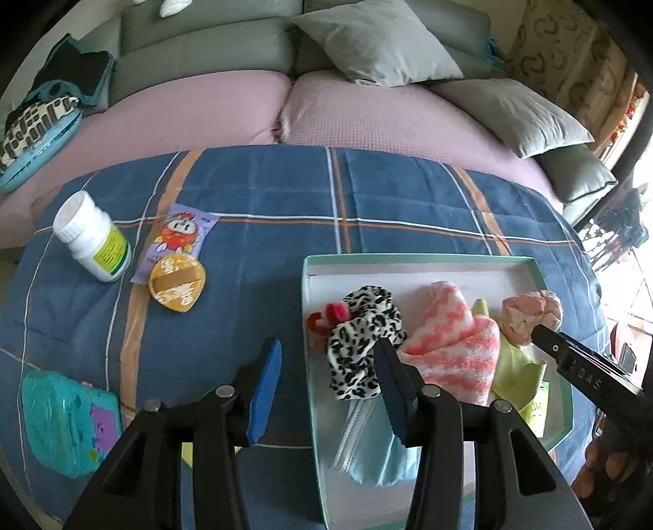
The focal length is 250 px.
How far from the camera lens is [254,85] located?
49.2 cm

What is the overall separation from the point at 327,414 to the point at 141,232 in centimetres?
27.6

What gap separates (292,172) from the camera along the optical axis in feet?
0.965

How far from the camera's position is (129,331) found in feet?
0.597

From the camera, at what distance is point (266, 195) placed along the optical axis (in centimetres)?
27.0

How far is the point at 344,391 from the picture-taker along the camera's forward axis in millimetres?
142

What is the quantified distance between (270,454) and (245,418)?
12.5 cm

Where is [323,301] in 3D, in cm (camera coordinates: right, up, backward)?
(-0.1, -1.8, -21.6)

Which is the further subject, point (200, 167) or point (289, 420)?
point (200, 167)

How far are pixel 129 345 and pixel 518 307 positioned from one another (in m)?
0.392

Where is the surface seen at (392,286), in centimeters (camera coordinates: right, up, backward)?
(6.1, -0.5, -22.5)

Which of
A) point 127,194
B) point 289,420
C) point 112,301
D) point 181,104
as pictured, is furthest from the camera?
point 181,104

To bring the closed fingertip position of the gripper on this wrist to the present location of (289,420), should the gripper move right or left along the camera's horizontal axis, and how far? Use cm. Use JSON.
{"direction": "left", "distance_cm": 2.7}

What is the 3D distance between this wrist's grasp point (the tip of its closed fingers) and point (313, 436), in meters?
0.069

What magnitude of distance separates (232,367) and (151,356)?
0.260 feet

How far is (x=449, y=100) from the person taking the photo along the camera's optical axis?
21.10 inches

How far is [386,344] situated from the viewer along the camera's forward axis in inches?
4.12

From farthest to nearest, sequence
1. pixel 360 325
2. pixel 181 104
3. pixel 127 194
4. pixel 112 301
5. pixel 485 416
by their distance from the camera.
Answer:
pixel 181 104
pixel 127 194
pixel 112 301
pixel 360 325
pixel 485 416

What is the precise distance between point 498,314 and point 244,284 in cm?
26.6

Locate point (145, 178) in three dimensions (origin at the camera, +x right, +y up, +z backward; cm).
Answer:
(-26.3, 15.0, -27.4)

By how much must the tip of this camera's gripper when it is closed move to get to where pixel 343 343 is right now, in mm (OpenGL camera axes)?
(11, -2, -12)

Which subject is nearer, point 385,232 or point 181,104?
point 385,232

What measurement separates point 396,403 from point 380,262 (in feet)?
0.509

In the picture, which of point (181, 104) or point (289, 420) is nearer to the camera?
point (289, 420)

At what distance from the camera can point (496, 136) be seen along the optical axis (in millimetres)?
446

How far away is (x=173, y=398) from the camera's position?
163mm

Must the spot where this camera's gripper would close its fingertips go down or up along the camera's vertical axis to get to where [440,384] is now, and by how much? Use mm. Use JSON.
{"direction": "down", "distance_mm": 40}
